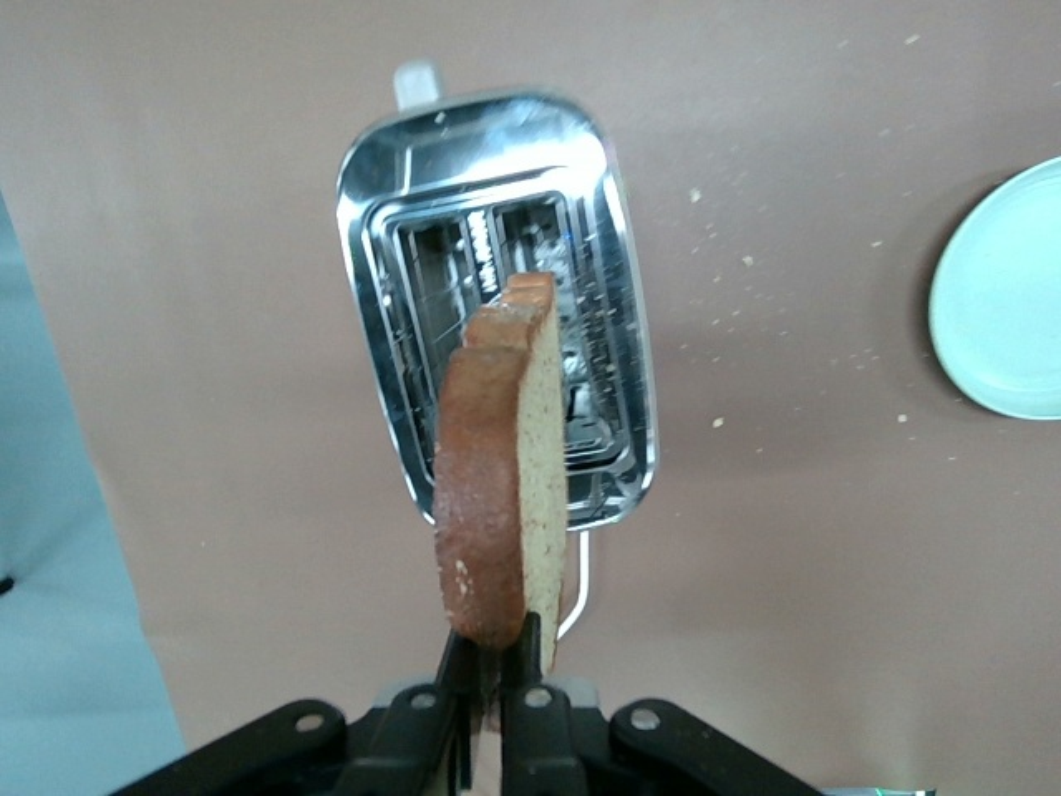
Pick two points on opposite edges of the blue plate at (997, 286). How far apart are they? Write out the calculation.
Physical size ≈ 16.5 cm
Edge pixels: (994, 191), (994, 410)
Size in pixels = 410 − 191 = 219 px
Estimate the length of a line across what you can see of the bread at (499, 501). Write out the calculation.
Physical size ≈ 8.2 cm
Edge pixels: (499, 302), (499, 649)
Size in pixels = 649 − 302 = 347 px
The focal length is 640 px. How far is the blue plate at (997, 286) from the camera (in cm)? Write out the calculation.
Depth = focal length × physical size / size in pixels = 640 × 16.5 / 219 = 48.2 cm
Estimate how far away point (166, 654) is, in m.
0.65
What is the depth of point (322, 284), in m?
0.53
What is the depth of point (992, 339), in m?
0.49
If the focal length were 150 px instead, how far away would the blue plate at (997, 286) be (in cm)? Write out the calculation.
Depth = focal length × physical size / size in pixels = 150 × 16.5 / 219 = 11.3 cm
